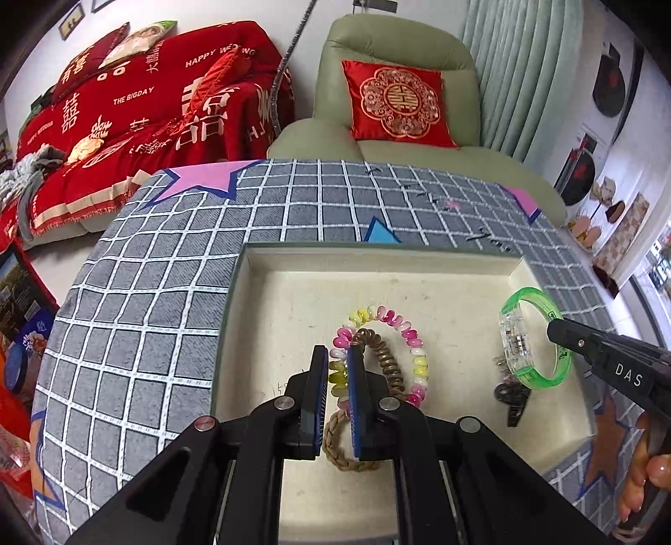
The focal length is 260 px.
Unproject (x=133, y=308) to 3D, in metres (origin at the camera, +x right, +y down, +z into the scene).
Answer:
(-0.193, 0.020, 0.186)

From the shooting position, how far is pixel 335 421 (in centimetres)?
14.3

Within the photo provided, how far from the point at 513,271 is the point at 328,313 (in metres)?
0.21

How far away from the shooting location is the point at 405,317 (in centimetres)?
20.6

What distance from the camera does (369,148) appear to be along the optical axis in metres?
0.74

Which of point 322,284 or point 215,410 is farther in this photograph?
point 322,284

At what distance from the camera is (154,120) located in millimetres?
881

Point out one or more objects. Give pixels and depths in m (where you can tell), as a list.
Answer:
- bronze spiral band [388,358]
- cream tray [419,255]: 0.224 m
- bench [167,293]: 0.200 m

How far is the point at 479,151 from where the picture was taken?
846 mm

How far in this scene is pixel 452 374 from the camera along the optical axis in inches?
6.97

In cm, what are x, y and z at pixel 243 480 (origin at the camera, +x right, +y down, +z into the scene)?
(-2.1, 4.4, 4.3)

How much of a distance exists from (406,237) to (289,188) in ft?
0.54

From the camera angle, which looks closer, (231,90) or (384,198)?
(384,198)

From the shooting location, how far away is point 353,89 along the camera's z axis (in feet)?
2.45

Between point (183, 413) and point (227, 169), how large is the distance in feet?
1.17

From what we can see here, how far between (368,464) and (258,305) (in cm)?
14.4

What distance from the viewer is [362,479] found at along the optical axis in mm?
128

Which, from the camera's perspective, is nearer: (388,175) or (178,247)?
(178,247)
